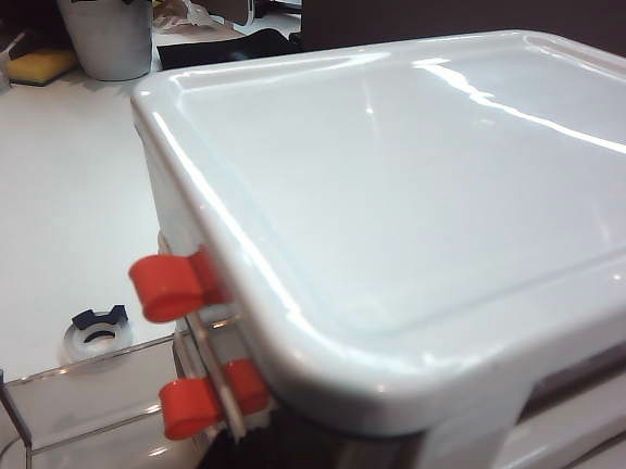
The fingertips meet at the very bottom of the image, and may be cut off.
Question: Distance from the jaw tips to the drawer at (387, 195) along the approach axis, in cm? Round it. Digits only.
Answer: 3

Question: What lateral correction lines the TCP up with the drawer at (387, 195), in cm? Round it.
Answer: right: 3

